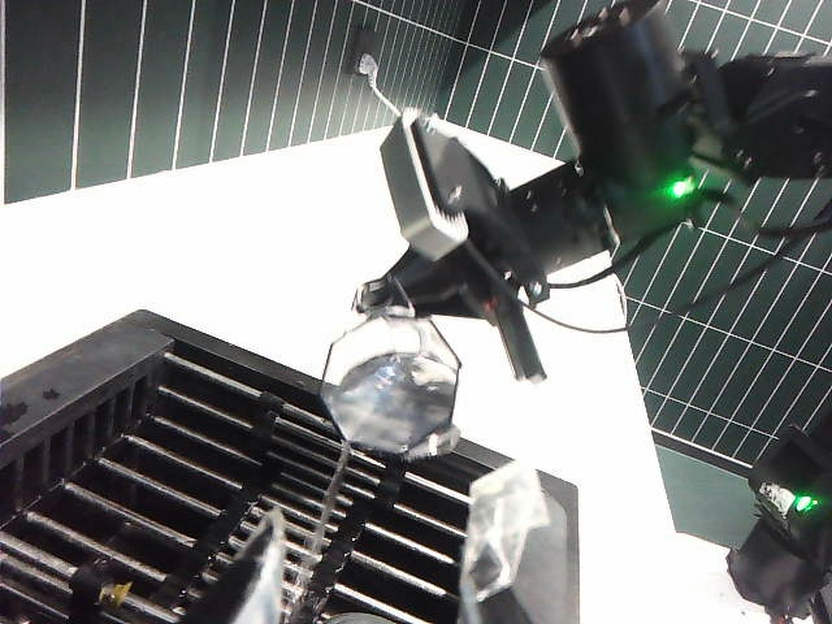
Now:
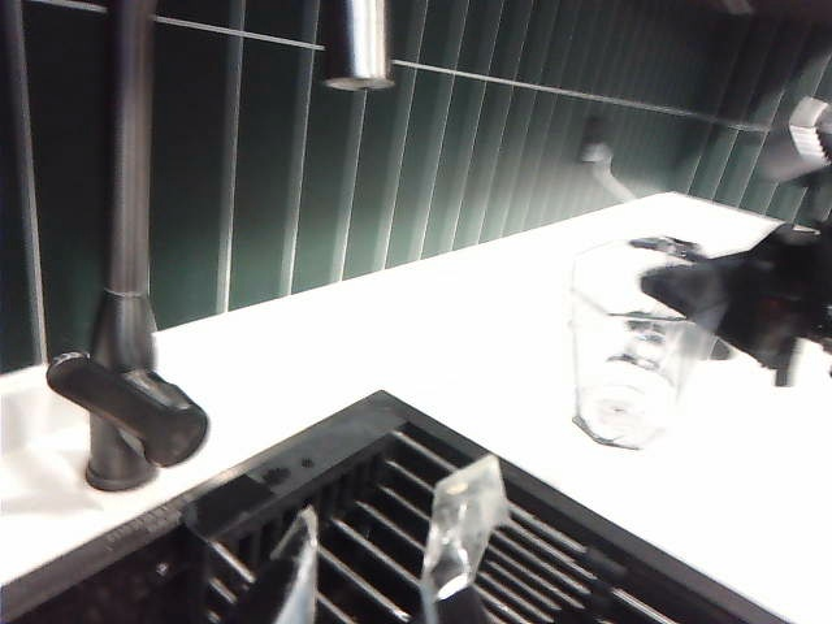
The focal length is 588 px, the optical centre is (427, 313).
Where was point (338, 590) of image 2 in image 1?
[111, 532]
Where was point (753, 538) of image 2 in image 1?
[519, 410]
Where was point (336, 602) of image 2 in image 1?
[110, 545]
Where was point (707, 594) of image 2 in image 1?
[487, 461]
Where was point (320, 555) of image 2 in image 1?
[80, 497]
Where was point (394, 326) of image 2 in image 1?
[151, 241]
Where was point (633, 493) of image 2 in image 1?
hidden
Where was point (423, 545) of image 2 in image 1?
[207, 468]
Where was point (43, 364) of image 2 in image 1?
out of view
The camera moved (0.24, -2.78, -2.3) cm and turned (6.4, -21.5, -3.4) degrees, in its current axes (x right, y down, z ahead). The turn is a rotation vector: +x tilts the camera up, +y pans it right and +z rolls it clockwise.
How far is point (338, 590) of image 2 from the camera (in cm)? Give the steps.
In image 1: (111, 532)
Lens distortion: small
Without the rotation = (111, 532) rotated by (-6.4, 21.5, 3.4) degrees = (337, 567)
Shift in y = 567 - 590 = -23 px
Pixels from centre = 567 - 313 = 254 px
Depth = (focal length * move down - pixels from centre * move ahead) / shift = (588 * (-2.78) - 254 * (-2.3)) / (-23) = (-1634.64 - (-584.2)) / (-23) = -1050.44 / (-23) = 45.7 cm
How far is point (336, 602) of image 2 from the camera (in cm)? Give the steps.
In image 1: (110, 545)
Lens distortion: small
Without the rotation = (110, 545) rotated by (-6.4, 21.5, 3.4) degrees = (335, 579)
Shift in y = 579 - 602 = -23 px
Pixels from centre = 579 - 313 = 266 px
Depth = (focal length * move down - pixels from centre * move ahead) / shift = (588 * (-2.78) - 266 * (-2.3)) / (-23) = (-1634.64 - (-611.8)) / (-23) = -1022.84 / (-23) = 44.5 cm
